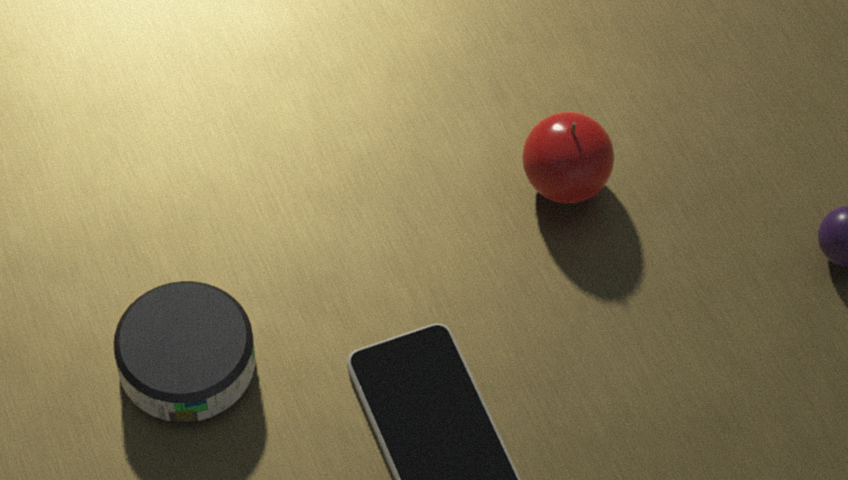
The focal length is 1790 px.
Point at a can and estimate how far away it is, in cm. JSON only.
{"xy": [184, 351], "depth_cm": 108.6}
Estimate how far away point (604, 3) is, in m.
1.289
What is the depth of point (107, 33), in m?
1.259
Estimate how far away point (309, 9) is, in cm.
127.7
